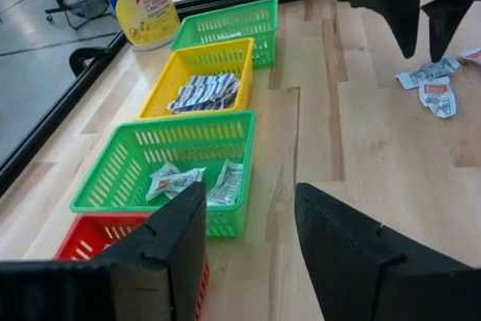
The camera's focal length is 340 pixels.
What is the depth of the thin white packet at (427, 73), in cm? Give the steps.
Actual size ≈ 6.4 cm
Edges: (401, 83), (457, 62)
Size in pixels = √((457 − 401)² + (83 − 62)²) = 60 px
Distance = focal length × actual size ÷ size in pixels = 340 × 6.4 ÷ 60 = 36.3 cm
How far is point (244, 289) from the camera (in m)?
0.25
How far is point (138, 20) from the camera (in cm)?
61.0
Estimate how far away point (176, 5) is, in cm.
73.5
